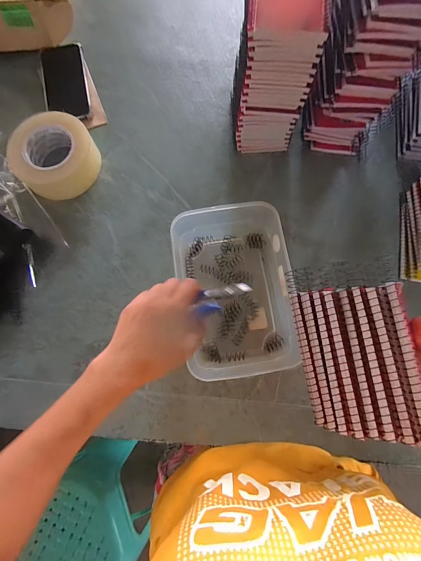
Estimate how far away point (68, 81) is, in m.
0.522
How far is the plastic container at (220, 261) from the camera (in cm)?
39.9
